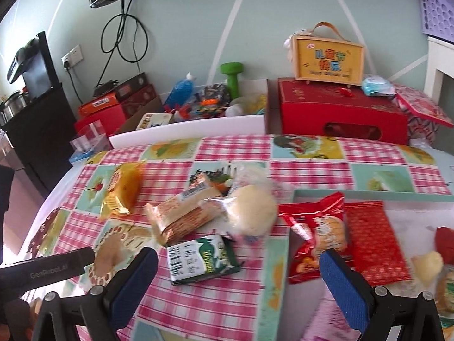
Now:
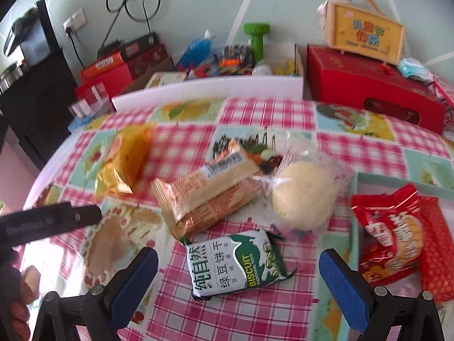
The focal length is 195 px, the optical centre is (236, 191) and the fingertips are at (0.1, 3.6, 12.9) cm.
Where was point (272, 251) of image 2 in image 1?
[224, 248]
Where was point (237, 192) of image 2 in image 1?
[203, 211]
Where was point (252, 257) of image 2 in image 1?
[209, 252]
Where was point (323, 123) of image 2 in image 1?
[277, 153]
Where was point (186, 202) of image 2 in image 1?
[167, 218]
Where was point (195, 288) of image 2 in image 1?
[171, 275]
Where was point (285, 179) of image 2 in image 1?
[233, 199]
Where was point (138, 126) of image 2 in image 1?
[132, 162]
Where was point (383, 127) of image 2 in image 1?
[334, 148]
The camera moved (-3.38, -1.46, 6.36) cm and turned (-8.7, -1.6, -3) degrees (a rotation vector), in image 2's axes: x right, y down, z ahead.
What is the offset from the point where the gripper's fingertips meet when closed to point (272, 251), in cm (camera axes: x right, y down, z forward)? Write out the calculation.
Match in image 1: (224, 248)
Lens distortion: small
With the camera's turn undone = (224, 248) rotated by (8.7, 1.6, 3) degrees = (228, 216)
Disparity in x = 228 - 272 = -44 px
Pixels from centre = 228 - 236 = -8 px
Depth = (focal length · move right - pixels from centre · move ahead) / disparity = (195 · (-3.38) - (-8) · 6.36) / (-44) = (-659.1 - (-50.88)) / (-44) = -608.22 / (-44) = 13.8 cm
Right of the camera ≈ 2.6 cm
Down from the camera ≈ 4.4 cm
Offset = (right, down, depth) - fingertips = (2.6, 4.4, 13.8) - (0.1, 3.6, 12.9) = (2.5, 0.8, 0.9) cm
If I closed now, would that point be between the fingertips? maybe
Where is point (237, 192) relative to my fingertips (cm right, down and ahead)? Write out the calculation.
Match in image 1: (203, 211)
Lens distortion: small
With the camera's turn undone = (203, 211) rotated by (8.7, 1.6, 3) degrees = (208, 180)
Disparity in x = 208 - 237 = -29 px
Pixels from centre = 208 - 236 = -28 px
Depth = (focal length · move right - pixels from centre · move ahead) / disparity = (195 · (-3.38) - (-28) · 6.36) / (-29) = (-659.1 - (-178.08)) / (-29) = -481.02 / (-29) = 16.6 cm
Right of the camera = (x - centre x) · depth / focal length = (237 - 236) · 16.6 / 195 = 0.1 cm
Down from the camera = (y - centre y) · depth / focal length = (192 - 191) · 16.6 / 195 = 0.1 cm
Offset = (right, down, depth) - fingertips = (0.1, 0.1, 16.6) - (0.1, 3.6, 12.9) = (0.0, -3.5, 3.7) cm
If I closed now, would that point be between the fingertips? no
